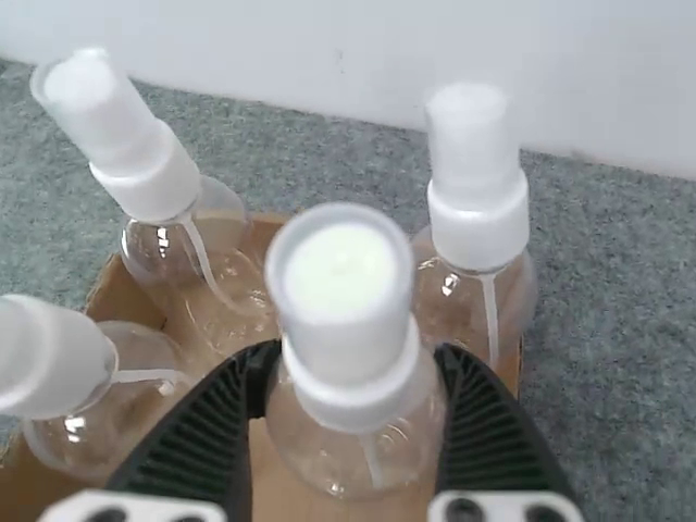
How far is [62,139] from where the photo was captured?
323mm

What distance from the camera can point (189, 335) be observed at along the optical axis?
0.235 m

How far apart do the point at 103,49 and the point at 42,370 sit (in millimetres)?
300

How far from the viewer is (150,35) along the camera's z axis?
1.005 feet

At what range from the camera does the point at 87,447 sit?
12.2 cm

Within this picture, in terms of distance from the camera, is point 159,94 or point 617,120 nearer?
point 617,120

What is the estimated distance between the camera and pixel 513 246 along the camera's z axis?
0.127m

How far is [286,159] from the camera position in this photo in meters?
0.302

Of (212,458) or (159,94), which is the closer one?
(212,458)

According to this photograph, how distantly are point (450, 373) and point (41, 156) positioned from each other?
316 millimetres

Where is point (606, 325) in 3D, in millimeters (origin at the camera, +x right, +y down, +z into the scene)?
(117, 30, 233)

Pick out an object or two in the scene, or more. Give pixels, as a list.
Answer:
- held bottle (348, 326)

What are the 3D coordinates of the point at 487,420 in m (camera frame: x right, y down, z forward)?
(0.026, 0.031, 0.097)

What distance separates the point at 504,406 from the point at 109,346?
0.090 meters

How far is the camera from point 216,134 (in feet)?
1.041

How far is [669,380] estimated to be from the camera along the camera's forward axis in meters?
0.218

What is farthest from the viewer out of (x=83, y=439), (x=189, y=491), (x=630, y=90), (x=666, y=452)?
(x=630, y=90)

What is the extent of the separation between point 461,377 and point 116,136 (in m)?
0.099
